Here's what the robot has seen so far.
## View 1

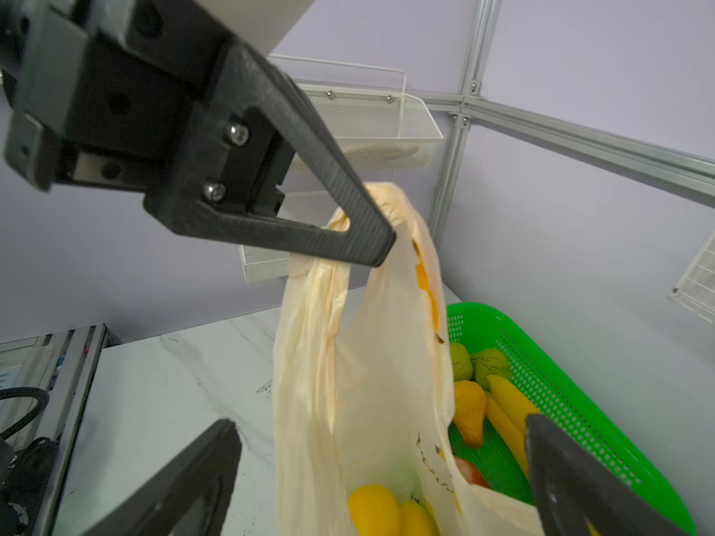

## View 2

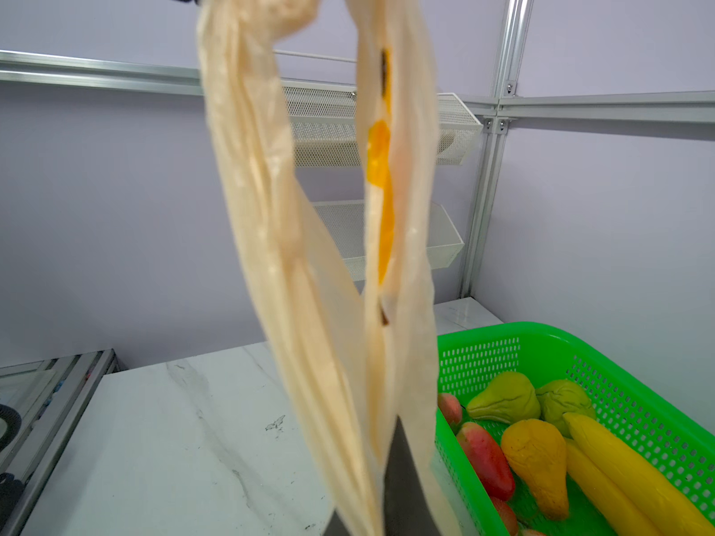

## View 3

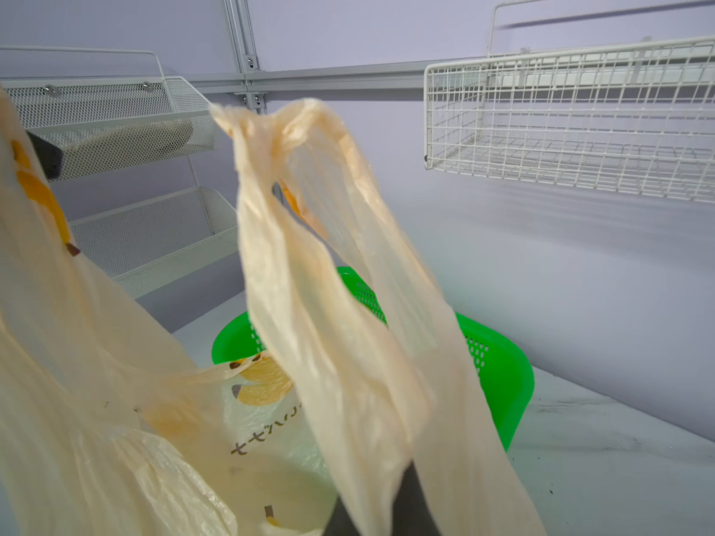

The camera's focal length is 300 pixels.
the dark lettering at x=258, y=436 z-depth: 0.222 m
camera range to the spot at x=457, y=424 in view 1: 0.439 m
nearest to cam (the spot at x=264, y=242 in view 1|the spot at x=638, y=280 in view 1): the spot at x=264, y=242 in view 1
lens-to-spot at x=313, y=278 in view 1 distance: 0.120 m
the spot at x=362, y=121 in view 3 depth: 0.507 m
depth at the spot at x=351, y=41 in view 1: 0.494 m
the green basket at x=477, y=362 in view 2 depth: 0.431 m
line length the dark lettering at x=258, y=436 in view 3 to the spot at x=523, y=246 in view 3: 0.393 m
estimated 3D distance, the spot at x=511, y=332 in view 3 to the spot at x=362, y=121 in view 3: 0.414 m
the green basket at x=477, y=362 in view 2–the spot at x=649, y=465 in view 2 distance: 0.194 m
